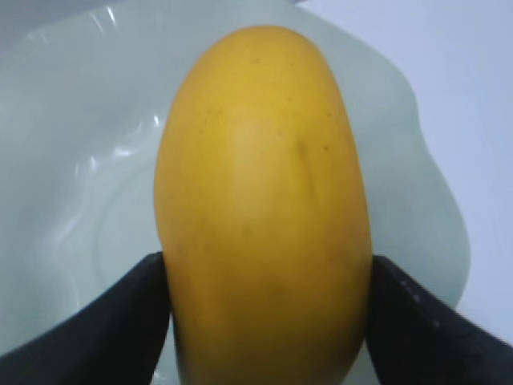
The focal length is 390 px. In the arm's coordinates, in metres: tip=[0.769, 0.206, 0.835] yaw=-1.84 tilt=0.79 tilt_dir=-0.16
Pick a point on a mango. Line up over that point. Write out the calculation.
Mango: at (264, 208)
Spot straight below the gripper: (264, 282)
Offset right in the image: about 0.004 m
Offset up in the image: about 0.008 m
Image right, in the arm's axes = (cos(yaw), sin(yaw)) = (cos(-1.84), sin(-1.84)) = (-0.266, -0.964)
Image up, in the arm's axes = (-sin(yaw), cos(yaw)) = (0.964, -0.266)
Move = offset right * image right + offset up * image up = 0.004 * (-0.266, -0.964) + 0.008 * (0.964, -0.266) = (0.007, -0.006) m
Target = tip + move = (0.769, 0.206) + (0.007, -0.006) = (0.776, 0.200) m
Distance to move = sqrt(0.007^2 + (-0.006)^2) = 0.009 m
Lined up before the move (within 0.02 m)? 0.009 < 0.02, so yes
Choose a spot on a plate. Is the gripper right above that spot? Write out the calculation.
Plate: at (71, 160)
Spot straight below the gripper: (264, 282)
Offset right in the image: about -0.114 m
Offset up in the image: about 0.079 m
Image right, in the arm's axes = (cos(yaw), sin(yaw)) = (cos(-1.84), sin(-1.84)) = (-0.266, -0.964)
Image up, in the arm's axes = (-sin(yaw), cos(yaw)) = (0.964, -0.266)
Move = offset right * image right + offset up * image up = -0.114 * (-0.266, -0.964) + 0.079 * (0.964, -0.266) = (0.106, 0.089) m
Target = tip + move = (0.769, 0.206) + (0.106, 0.089) = (0.875, 0.295) m
Distance to move = sqrt(0.106^2 + 0.089^2) = 0.138 m
Lined up (within 0.02 m)? 0.138 >= 0.02, so no
